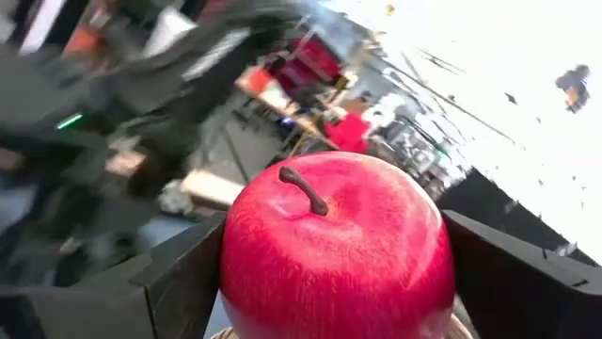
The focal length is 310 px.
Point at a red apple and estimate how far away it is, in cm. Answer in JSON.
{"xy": [337, 262], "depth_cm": 7.6}
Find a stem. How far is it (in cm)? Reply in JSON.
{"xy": [289, 177], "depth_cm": 9.2}
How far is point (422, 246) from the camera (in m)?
0.08
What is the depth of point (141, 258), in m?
0.07
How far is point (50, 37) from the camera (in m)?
1.64
